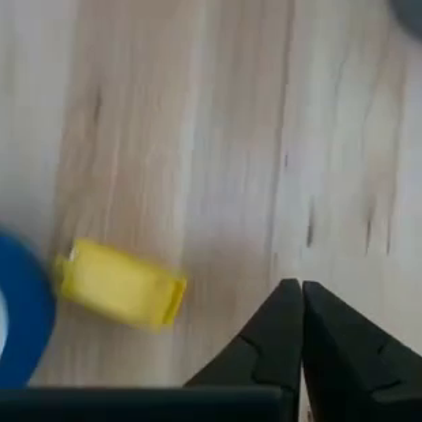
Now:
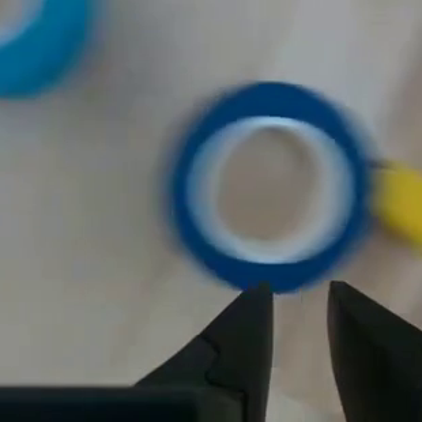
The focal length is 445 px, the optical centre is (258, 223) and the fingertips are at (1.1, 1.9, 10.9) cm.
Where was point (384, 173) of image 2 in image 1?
[64, 262]
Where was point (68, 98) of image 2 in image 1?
out of view
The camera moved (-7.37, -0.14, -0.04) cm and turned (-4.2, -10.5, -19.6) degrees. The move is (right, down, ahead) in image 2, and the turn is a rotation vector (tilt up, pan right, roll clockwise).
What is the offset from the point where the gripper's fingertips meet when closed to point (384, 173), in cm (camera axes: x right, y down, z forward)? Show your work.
Match in image 1: (64, 262)
Lens distortion: small
Corrected for the turn = (64, 262) rotated by (4.2, 10.5, 19.6) degrees = (157, 178)
Disparity in x = 157 - 384 = -227 px
Pixels from centre = 157 - 258 = -101 px
Depth = (focal length * move right - pixels from centre * move ahead) / disparity = (445 * (-7.37) - (-101) * (-0.04)) / (-227) = (-3279.65 - 4.04) / (-227) = -3283.69 / (-227) = 14.5 cm
Right of the camera = (x - centre x) * depth / focal length = (384 - 258) * 14.5 / 445 = 4.1 cm
Down from the camera = (y - centre y) * depth / focal length = (173 - 223) * 14.5 / 445 = -1.6 cm
From the fingertips = (right, down, depth) - fingertips = (4.1, -1.6, 14.5) - (1.1, 1.9, 10.9) = (3.0, -3.5, 3.6) cm
Between the fingers? no
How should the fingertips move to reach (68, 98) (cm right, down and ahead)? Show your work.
Match in image 1: out of view, so can't triangulate
Estimated depth ≈ 14.1 cm
Right of the camera = (x - centre x) * depth / focal length = (68 - 258) * 14.1 / 445 = -6.0 cm
Down from the camera = (y - centre y) * depth / focal length = (98 - 223) * 14.1 / 445 = -4.0 cm
From the fingertips = (right, down, depth) - fingertips = (-6.0, -4.0, 14.1) - (1.1, 1.9, 10.9) = (-7.1, -5.9, 3.2) cm
Between the fingers? no
